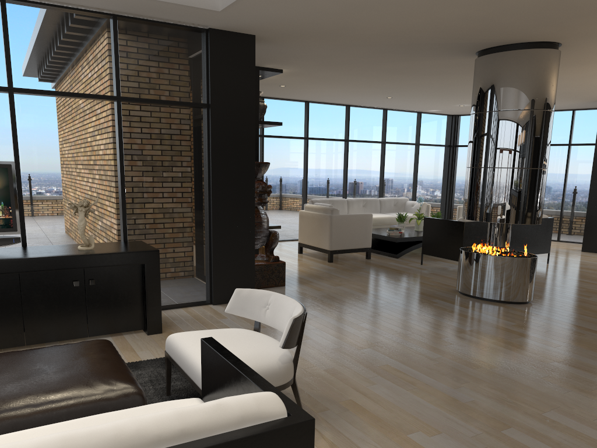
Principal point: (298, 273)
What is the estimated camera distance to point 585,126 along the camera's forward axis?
10.5m

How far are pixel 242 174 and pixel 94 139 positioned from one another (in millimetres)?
1457

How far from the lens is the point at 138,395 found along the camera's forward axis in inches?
92.5

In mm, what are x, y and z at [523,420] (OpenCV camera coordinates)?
(1336, 871, 3051)

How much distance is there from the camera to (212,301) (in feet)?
17.9

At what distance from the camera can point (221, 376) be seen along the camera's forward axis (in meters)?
1.94

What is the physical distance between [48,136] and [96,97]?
1.78 feet

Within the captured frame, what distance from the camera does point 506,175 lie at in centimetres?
552

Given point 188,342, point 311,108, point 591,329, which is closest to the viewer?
point 188,342

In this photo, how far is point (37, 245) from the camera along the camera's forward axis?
459 cm

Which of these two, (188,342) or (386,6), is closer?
(188,342)

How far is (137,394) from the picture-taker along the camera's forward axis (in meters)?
2.35

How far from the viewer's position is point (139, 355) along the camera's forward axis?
397cm

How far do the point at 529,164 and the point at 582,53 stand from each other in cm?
148

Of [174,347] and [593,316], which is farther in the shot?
[593,316]

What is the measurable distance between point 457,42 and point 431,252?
130 inches

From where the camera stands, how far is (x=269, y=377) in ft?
8.85

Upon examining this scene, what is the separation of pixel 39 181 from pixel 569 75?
21.9ft

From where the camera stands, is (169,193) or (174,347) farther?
(169,193)

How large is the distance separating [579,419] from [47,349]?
10.0 ft

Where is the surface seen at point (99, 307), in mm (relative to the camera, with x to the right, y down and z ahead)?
(-1656, 286, 4280)

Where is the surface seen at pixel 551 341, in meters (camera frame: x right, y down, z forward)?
(2.21, 0.60, 4.49)

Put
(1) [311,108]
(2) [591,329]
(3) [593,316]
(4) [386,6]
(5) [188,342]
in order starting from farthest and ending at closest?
1. (1) [311,108]
2. (3) [593,316]
3. (2) [591,329]
4. (4) [386,6]
5. (5) [188,342]
